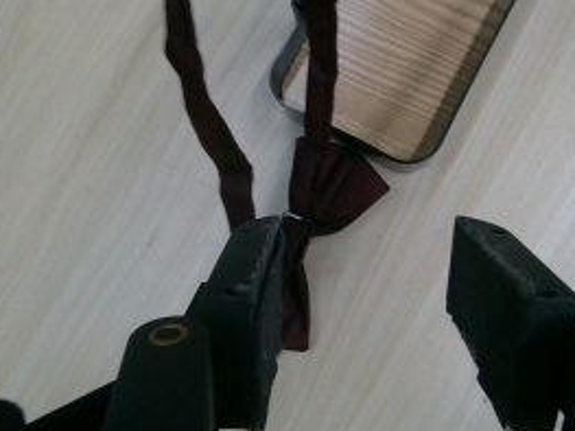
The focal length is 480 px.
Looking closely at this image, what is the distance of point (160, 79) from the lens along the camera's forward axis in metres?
0.298

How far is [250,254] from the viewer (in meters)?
0.087

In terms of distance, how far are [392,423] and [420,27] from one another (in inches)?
8.79

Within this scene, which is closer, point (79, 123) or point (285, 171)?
point (285, 171)

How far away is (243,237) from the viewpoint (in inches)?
3.75

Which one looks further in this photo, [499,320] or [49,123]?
[49,123]

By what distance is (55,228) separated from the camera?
30.2 cm

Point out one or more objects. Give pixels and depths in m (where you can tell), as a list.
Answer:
- dark bow tie (329,189)
- counter (27,182): 0.308 m

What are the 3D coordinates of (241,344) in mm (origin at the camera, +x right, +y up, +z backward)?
(-7, -20, -74)

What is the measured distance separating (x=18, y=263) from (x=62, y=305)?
0.128 feet

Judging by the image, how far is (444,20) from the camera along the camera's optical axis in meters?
0.264

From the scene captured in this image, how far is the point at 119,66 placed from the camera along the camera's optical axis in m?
0.304

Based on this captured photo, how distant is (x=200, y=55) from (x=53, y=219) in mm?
135

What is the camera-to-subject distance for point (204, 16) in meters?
0.297

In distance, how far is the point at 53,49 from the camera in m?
0.313

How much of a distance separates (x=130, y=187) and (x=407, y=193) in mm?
166

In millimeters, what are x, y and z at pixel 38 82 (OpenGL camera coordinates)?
(-156, 84, -313)

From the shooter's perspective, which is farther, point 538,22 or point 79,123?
point 79,123
